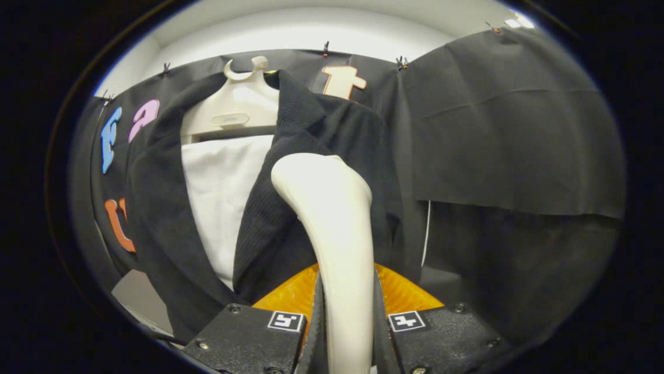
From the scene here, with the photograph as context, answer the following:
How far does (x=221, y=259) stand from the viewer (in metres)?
0.159

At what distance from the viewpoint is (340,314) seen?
0.088 meters

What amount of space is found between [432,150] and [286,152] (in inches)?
24.38

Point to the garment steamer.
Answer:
(334, 228)

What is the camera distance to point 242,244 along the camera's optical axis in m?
0.151

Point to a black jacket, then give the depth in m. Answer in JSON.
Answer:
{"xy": [316, 147], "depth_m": 0.179}

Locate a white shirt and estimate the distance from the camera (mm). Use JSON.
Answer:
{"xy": [223, 192], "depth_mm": 171}

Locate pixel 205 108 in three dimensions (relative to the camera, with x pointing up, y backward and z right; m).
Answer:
(0.117, -0.180, -0.169)

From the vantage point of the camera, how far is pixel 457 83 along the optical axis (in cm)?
42.7

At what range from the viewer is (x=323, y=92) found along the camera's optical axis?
2.142 feet

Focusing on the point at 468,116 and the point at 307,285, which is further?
the point at 468,116

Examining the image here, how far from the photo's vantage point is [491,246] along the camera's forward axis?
445mm

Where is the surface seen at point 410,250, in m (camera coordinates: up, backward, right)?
(-0.349, -0.801, 0.370)

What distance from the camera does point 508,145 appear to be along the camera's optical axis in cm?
32.5

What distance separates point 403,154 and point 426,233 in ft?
1.448

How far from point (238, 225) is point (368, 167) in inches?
6.11

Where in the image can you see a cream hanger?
(235, 108)

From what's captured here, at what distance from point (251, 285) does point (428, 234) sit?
0.834 m

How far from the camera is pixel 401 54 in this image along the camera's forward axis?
0.683 meters

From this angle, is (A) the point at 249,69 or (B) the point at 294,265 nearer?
(B) the point at 294,265

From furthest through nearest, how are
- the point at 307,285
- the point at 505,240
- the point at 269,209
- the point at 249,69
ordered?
the point at 249,69 → the point at 505,240 → the point at 269,209 → the point at 307,285
